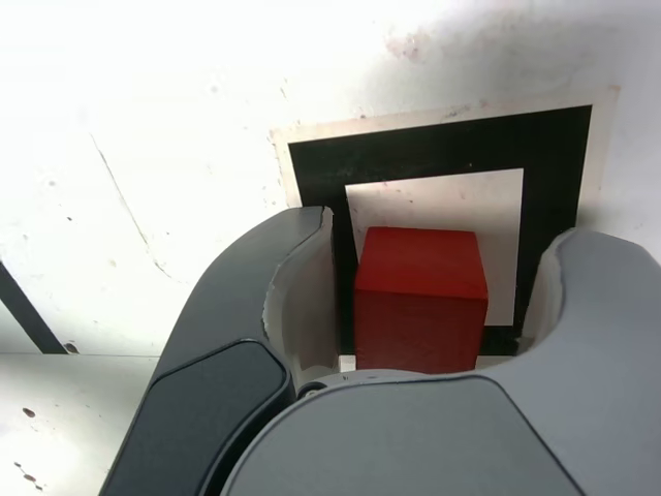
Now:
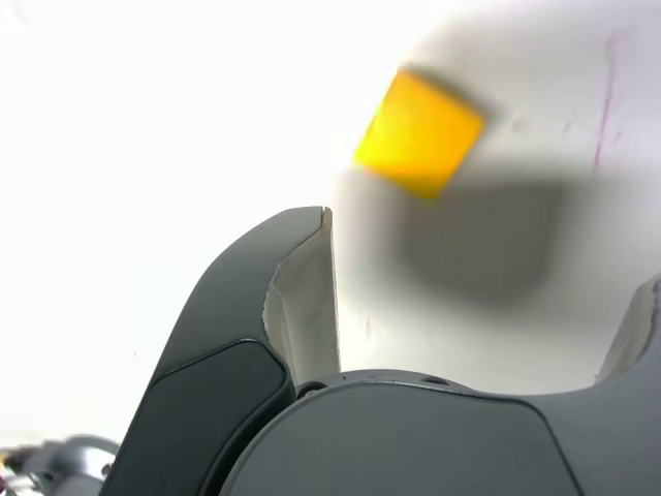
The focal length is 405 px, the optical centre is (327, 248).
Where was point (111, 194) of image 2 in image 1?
out of view
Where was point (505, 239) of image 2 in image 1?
out of view
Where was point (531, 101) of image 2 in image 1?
out of view
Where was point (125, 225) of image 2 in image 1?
out of view
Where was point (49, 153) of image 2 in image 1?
out of view
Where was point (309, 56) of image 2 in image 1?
out of view
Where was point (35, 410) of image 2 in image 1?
out of view
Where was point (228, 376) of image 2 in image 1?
on the gripper
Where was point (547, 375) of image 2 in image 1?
out of view
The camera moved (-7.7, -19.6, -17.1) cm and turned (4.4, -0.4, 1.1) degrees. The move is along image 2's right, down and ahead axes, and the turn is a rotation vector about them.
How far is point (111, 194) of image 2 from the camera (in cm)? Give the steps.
Same point in image 1: out of view, so can't triangulate
Depth ~ 25.1 cm
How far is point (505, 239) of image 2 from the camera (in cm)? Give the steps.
Same point in image 1: out of view, so can't triangulate
Depth ~ 21.9 cm
